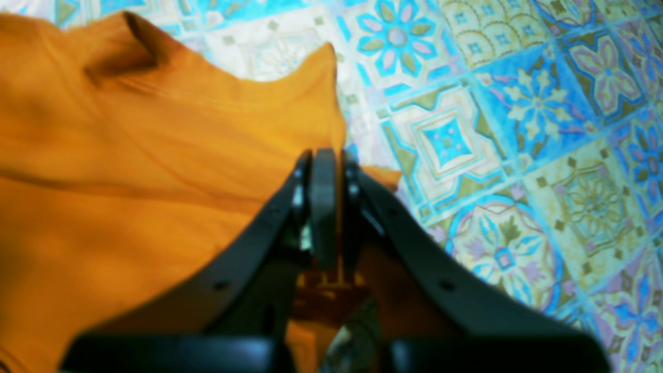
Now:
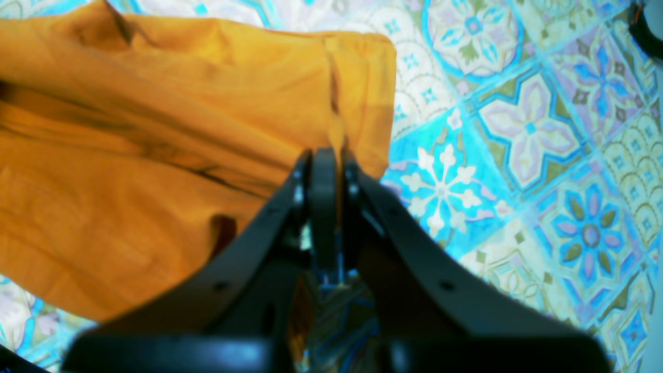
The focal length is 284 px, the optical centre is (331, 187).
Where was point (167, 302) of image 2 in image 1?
on the gripper
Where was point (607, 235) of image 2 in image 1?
out of view
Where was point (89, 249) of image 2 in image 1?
out of view
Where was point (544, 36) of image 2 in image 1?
[585, 269]
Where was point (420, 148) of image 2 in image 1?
out of view
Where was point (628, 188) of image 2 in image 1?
out of view
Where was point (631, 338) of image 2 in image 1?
out of view
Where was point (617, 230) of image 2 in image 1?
out of view
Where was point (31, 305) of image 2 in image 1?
out of view
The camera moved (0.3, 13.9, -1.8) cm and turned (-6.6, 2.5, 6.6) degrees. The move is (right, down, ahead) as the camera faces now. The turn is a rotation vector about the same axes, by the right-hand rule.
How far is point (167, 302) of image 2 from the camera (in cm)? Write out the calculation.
In image 1: it moves with the camera, so can't triangulate
Depth ~ 5.2 cm
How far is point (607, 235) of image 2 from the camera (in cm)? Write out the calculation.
In image 1: out of view, so can't triangulate
Depth ~ 21.6 cm
